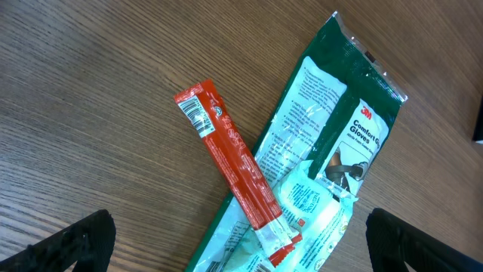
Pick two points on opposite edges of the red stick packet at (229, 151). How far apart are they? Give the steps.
Real size ≈ 15.1 cm
Edge pixels: (191, 86), (288, 251)
Size in pixels = √((288 − 191)² + (251 − 86)²) = 191 px
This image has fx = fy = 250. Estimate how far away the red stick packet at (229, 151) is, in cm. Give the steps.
Distance from the camera = focal length × real size ÷ size in pixels = 250 × 15.1 ÷ 191 = 19.8 cm
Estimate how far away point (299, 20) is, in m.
0.223
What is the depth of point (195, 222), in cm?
20.7
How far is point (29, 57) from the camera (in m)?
0.156
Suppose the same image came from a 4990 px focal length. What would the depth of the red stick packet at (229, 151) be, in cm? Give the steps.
Distance from the camera = focal length × real size ÷ size in pixels = 4990 × 15.1 ÷ 191 = 394.5 cm
